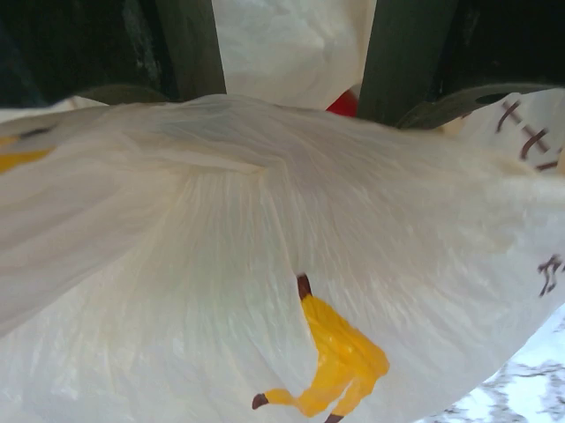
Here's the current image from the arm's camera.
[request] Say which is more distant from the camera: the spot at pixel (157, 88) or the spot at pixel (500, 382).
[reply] the spot at pixel (500, 382)
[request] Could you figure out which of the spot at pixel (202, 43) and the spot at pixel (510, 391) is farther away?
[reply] the spot at pixel (510, 391)
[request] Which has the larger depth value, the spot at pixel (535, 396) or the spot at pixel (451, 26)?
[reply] the spot at pixel (535, 396)
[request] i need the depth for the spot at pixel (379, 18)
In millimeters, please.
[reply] 109mm
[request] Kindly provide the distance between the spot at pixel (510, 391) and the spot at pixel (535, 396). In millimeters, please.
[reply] 21mm
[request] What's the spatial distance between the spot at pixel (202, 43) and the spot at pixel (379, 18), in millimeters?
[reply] 57mm
